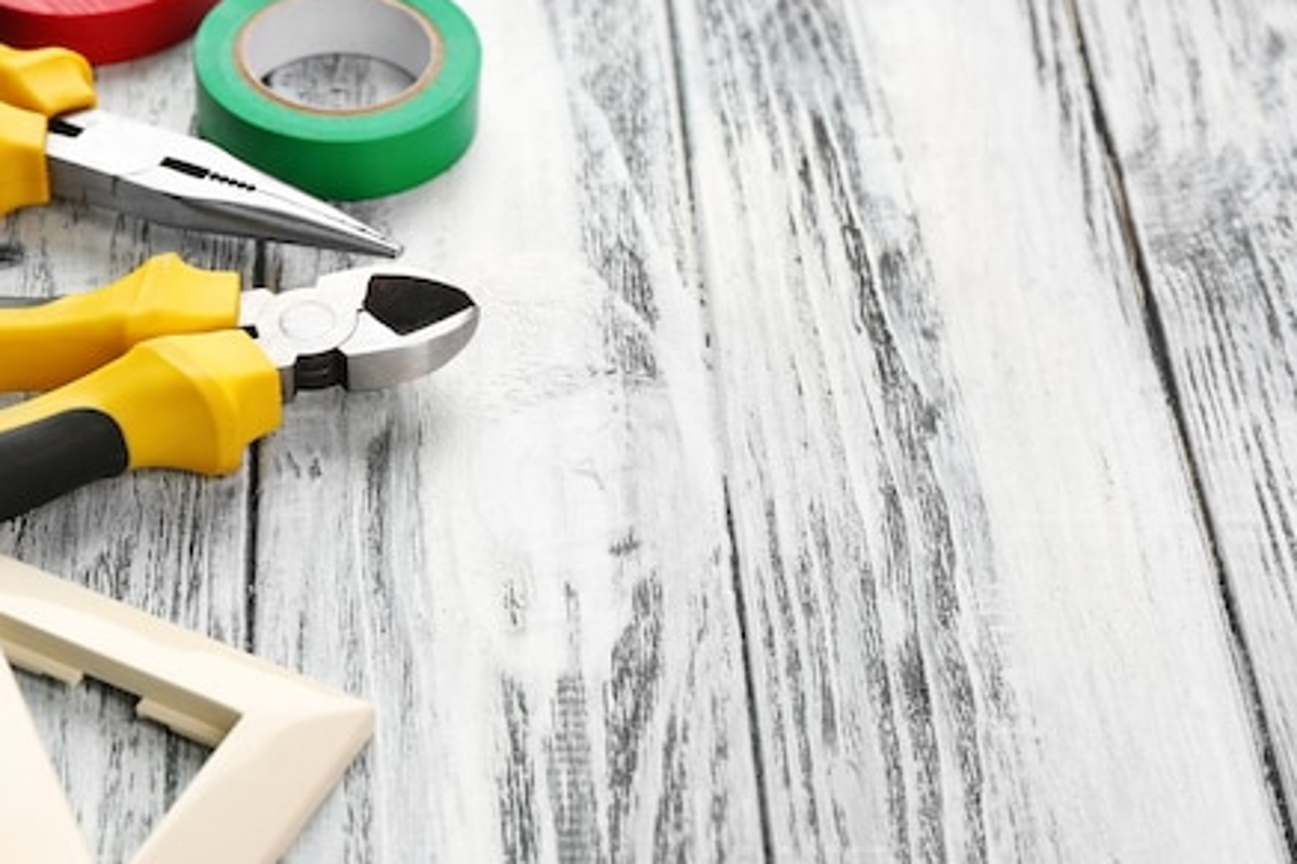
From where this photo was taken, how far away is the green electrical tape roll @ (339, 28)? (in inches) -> 30.0 inches
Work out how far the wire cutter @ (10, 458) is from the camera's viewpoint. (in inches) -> 25.4 inches
